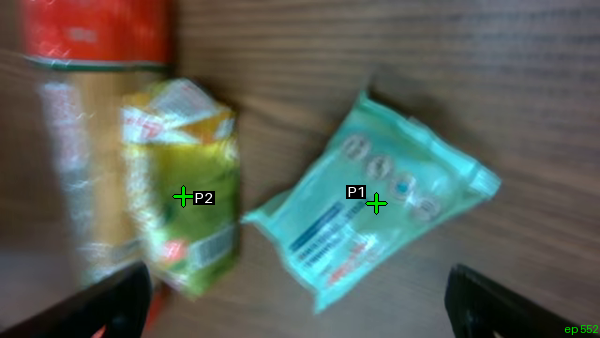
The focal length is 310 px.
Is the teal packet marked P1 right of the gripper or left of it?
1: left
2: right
2

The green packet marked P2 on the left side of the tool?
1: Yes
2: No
1

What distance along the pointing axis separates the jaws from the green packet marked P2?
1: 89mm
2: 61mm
1

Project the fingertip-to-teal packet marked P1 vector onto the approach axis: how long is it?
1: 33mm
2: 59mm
2

